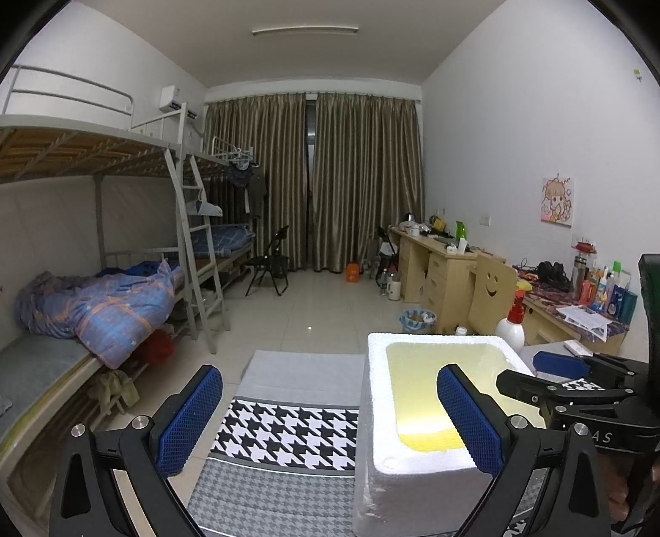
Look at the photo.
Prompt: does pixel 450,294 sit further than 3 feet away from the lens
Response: yes

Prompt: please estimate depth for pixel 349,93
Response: ~10.8 feet

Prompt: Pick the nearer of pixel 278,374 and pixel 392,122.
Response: pixel 278,374

